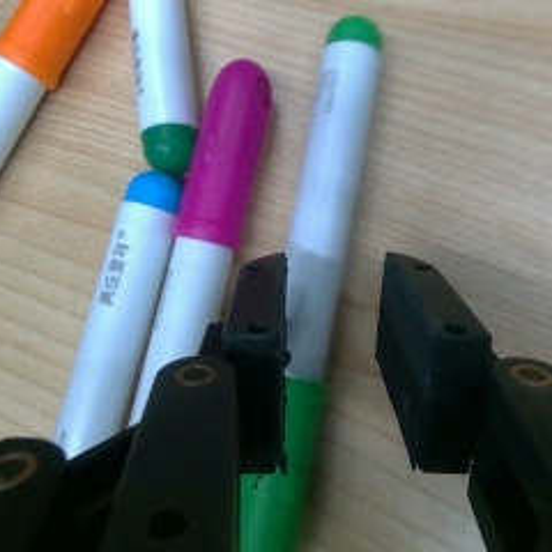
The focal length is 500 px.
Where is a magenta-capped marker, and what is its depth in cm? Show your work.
Position in the image: (240, 100)
Opposite edges: (206, 240), (248, 61)
Apparent size = sqrt((248 - 206)^2 + (240 - 61)^2) = 184 px
True size ≈ 4.5 cm
Distance from the camera = focal length * true size / apparent size = 500 * 4.5 / 184 = 12.2 cm
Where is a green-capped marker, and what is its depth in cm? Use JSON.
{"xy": [272, 493], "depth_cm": 11.0}
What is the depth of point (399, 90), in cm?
13.1
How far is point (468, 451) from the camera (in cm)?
7.7
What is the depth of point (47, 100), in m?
0.143
